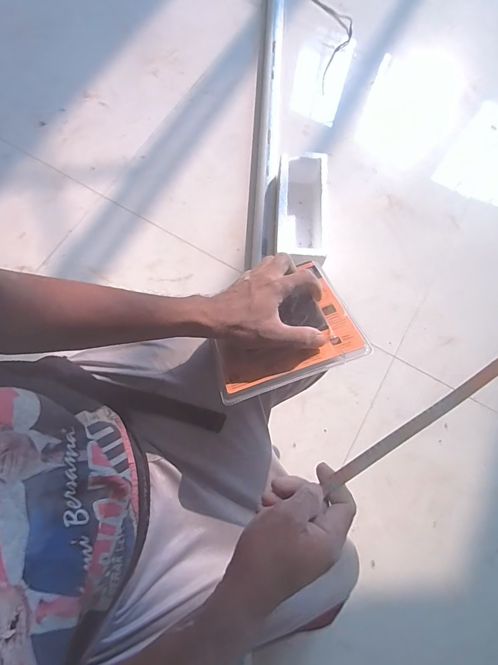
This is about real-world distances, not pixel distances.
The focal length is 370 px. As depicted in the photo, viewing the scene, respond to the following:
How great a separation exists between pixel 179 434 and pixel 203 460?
46 mm

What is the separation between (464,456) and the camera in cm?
76.8

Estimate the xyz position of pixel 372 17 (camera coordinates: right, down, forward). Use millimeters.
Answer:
(396, -1015, 1210)

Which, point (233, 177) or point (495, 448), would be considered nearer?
point (495, 448)

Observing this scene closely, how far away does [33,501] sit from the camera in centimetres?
27.3

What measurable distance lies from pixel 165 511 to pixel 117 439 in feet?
0.458

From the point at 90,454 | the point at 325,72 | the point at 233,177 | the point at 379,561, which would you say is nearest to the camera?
the point at 90,454

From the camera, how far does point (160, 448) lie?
1.551 feet

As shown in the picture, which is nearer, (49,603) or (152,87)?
(49,603)

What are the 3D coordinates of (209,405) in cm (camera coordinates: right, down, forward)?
(-5.2, 9.7, 49.2)

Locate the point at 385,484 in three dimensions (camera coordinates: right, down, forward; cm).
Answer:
(28.2, 31.5, 77.7)

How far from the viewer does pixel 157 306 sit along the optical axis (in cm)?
38.9

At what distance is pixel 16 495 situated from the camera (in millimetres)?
255

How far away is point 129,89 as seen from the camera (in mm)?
1034

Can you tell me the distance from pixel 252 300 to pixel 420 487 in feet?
1.978

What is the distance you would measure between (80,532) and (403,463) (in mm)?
690

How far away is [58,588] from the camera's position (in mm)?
270

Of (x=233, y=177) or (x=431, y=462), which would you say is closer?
(x=431, y=462)

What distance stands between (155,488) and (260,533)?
0.197 metres

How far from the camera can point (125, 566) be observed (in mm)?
368

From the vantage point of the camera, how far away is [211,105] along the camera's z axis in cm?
104.1

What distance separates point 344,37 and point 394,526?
134.4 cm

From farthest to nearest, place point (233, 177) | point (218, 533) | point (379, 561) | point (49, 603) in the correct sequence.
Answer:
1. point (233, 177)
2. point (379, 561)
3. point (218, 533)
4. point (49, 603)
